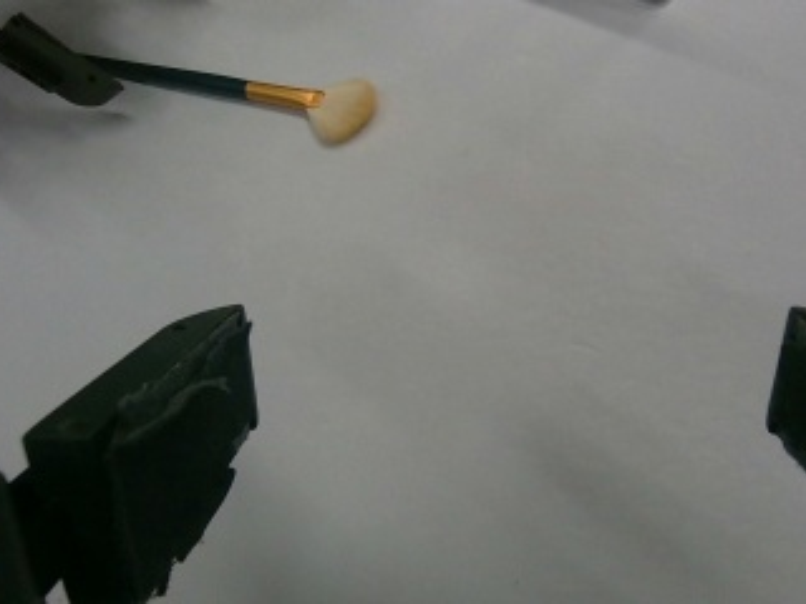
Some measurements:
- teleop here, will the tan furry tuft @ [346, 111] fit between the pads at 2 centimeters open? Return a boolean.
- false
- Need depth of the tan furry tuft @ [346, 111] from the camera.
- 21.9 centimeters
